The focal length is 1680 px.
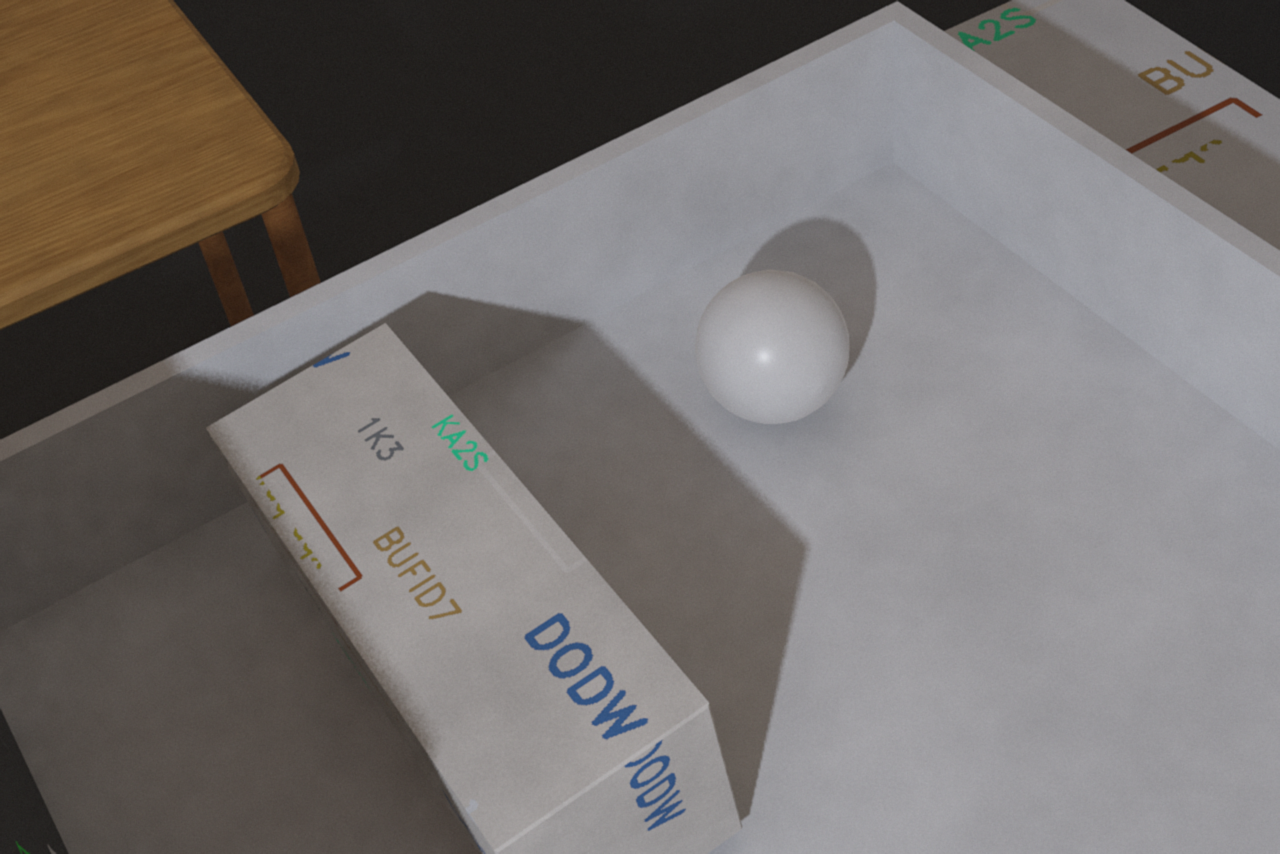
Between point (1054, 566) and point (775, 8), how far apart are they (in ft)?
5.710

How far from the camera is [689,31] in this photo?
7.196 ft

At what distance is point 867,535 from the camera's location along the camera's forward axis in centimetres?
59.2

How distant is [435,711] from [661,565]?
141 millimetres

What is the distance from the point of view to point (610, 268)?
2.198 ft

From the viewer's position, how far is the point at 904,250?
691 millimetres

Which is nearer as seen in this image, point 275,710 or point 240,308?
point 275,710

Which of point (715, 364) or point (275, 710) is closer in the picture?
point (275, 710)

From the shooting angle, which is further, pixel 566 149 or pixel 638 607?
pixel 566 149

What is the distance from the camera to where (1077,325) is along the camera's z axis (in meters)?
0.652

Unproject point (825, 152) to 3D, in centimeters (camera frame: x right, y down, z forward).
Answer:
(7.7, -11.5, 70.2)

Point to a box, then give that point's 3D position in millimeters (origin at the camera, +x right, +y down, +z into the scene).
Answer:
(476, 617), at (-48, 55, 489)

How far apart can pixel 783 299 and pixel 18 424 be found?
142.1cm

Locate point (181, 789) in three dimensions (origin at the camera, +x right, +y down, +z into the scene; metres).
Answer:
(-0.150, 0.118, 0.550)

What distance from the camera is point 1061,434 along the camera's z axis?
0.615 metres

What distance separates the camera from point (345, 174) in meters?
2.061

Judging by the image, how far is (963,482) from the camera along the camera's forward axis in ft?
1.982
